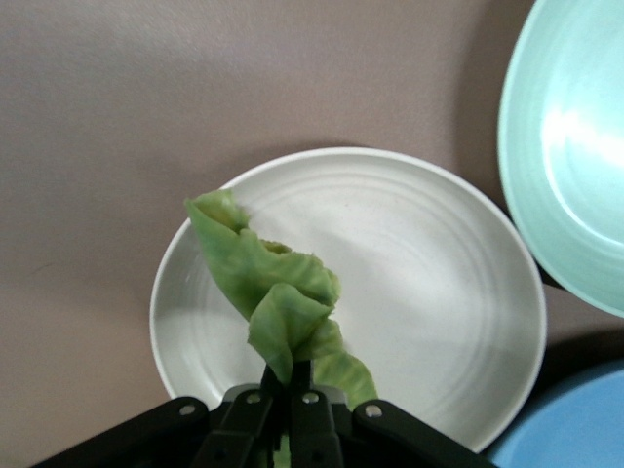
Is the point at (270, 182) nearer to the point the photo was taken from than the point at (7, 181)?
Yes

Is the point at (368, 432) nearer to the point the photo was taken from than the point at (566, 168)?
Yes

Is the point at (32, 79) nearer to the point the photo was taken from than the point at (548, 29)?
No

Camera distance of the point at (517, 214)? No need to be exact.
Roughly 16 cm

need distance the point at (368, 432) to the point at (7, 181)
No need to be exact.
Roughly 22 cm

